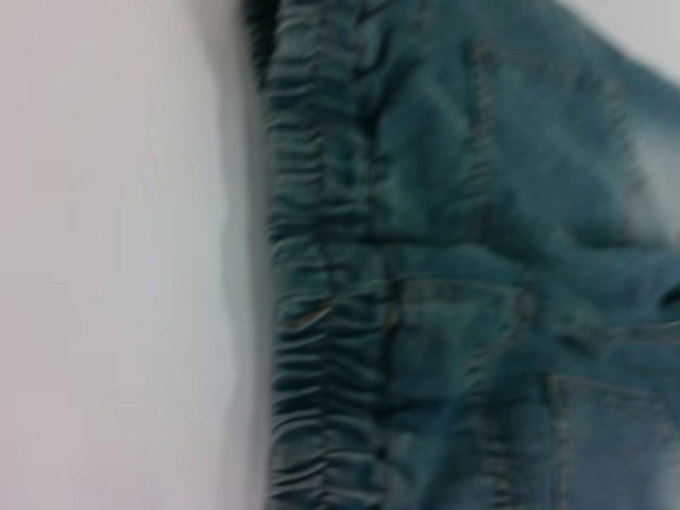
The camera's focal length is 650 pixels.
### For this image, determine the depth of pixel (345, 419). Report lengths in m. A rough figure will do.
0.23 m

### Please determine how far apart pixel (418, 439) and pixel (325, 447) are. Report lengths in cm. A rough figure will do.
4 cm

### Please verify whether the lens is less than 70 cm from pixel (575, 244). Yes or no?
Yes

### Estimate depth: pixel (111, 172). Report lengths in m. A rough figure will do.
0.21 m

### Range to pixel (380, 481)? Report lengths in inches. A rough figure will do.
9 in

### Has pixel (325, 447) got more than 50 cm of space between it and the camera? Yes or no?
No

